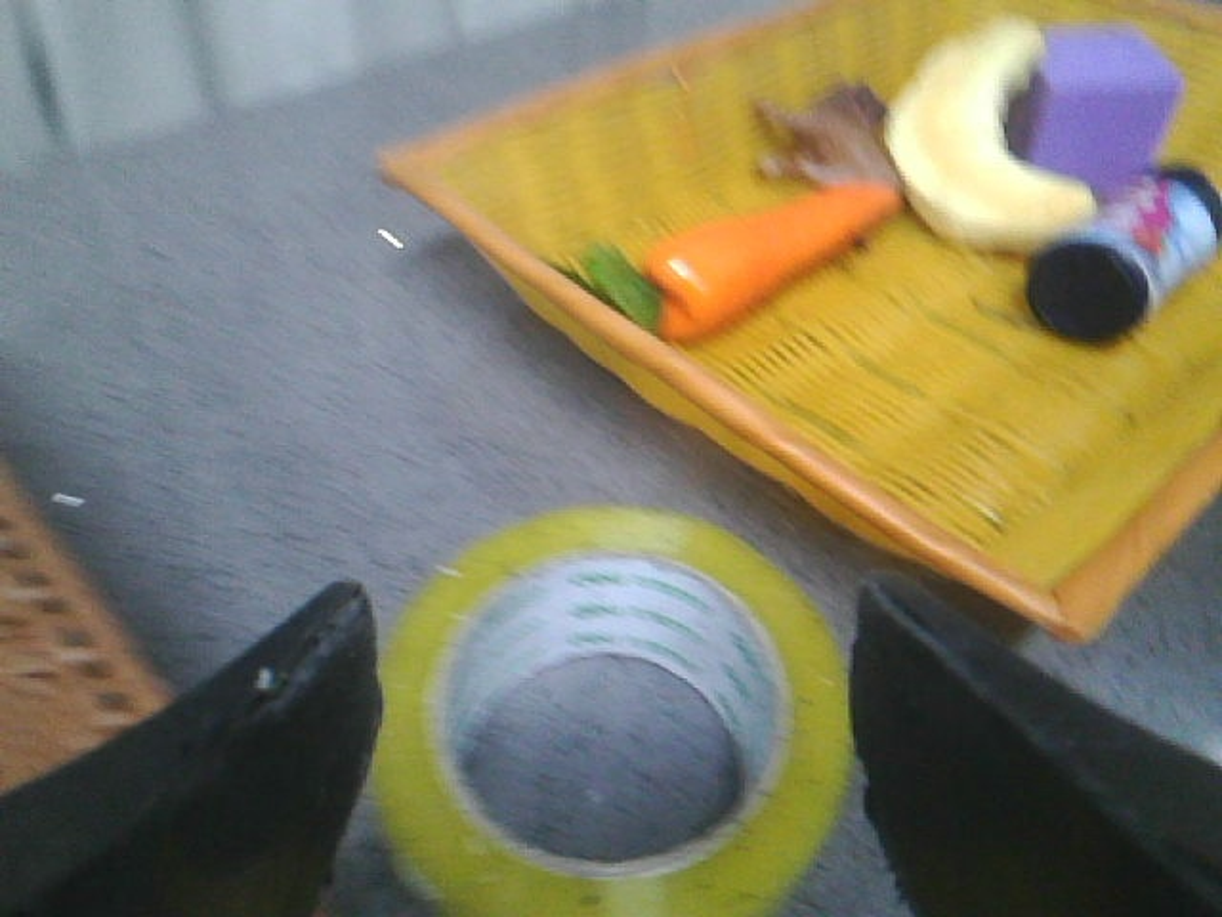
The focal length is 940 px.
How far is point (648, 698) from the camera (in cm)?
27.0
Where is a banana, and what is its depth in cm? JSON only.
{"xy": [978, 195], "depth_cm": 41.1}
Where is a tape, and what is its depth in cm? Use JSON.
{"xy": [663, 591], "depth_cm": 25.0}
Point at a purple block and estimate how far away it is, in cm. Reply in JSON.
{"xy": [1093, 119], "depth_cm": 43.2}
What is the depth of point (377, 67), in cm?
54.1
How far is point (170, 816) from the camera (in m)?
0.07
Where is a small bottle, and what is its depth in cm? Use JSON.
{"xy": [1104, 276], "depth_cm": 35.7}
